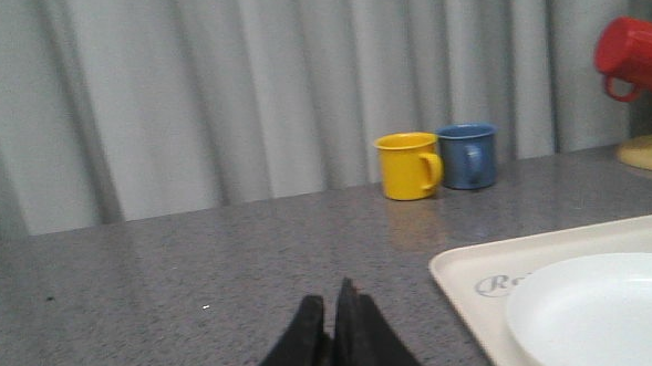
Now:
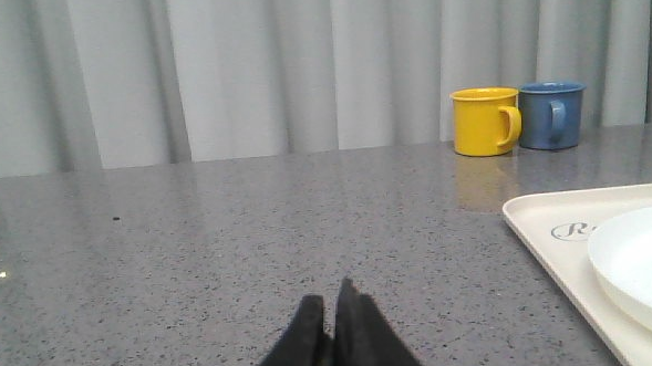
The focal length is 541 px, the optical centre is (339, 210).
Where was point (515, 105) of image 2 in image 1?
[434, 151]
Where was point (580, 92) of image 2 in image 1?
[492, 134]
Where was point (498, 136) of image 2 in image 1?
[423, 181]
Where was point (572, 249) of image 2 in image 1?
[495, 306]
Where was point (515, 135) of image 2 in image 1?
[438, 179]
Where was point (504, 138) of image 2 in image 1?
[428, 183]
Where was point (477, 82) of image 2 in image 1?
[400, 125]
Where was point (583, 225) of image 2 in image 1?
[505, 277]
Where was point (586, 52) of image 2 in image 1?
[497, 92]
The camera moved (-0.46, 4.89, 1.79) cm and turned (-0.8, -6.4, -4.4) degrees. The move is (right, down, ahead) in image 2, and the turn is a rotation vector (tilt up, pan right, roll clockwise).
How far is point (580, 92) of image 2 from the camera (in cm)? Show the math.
In image 1: (492, 134)
Lens distortion: small
Corrected for the turn = (492, 134) rotated by (0.8, 6.4, 4.4) degrees = (566, 138)
Parallax in y = 138 - 92 = 46 px
Pixels from centre = 138 - 210 = -72 px
Depth = (focal length × move down - pixels from centre × move ahead) / parallax = (541 × 4.89 - (-72) × 1.79) / 46 = (2645.49 - (-128.88)) / 46 = 2774.37 / 46 = 60.3 cm
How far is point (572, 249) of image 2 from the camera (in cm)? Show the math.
In image 1: (495, 306)
Lens distortion: small
Corrected for the turn = (495, 306) rotated by (0.8, 6.4, 4.4) degrees = (554, 316)
Parallax in y = 316 - 249 = 67 px
Pixels from centre = 316 - 210 = 106 px
Depth = (focal length × move down - pixels from centre × move ahead) / parallax = (541 × 4.89 - 106 × 1.79) / 67 = (2645.49 - 189.74) / 67 = 2455.75 / 67 = 36.7 cm
